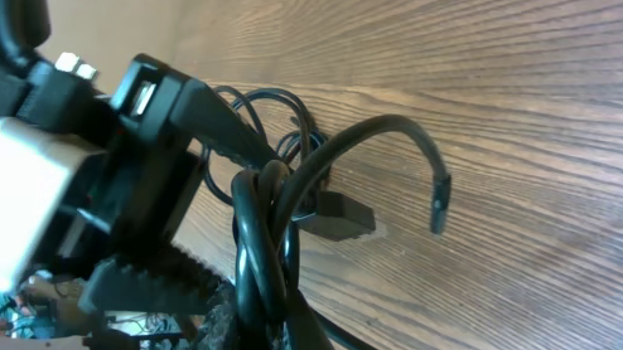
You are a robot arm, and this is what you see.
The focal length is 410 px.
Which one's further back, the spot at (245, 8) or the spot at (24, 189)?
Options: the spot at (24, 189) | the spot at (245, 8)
the spot at (245, 8)
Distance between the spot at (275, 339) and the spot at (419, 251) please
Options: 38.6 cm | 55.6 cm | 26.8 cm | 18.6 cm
26.8 cm
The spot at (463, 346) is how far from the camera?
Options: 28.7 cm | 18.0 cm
28.7 cm
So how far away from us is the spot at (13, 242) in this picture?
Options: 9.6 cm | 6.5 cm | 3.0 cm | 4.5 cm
9.6 cm
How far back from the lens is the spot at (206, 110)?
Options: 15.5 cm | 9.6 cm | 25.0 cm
15.5 cm
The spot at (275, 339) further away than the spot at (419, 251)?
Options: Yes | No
No
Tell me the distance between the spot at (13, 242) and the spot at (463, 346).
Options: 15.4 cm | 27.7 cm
27.7 cm
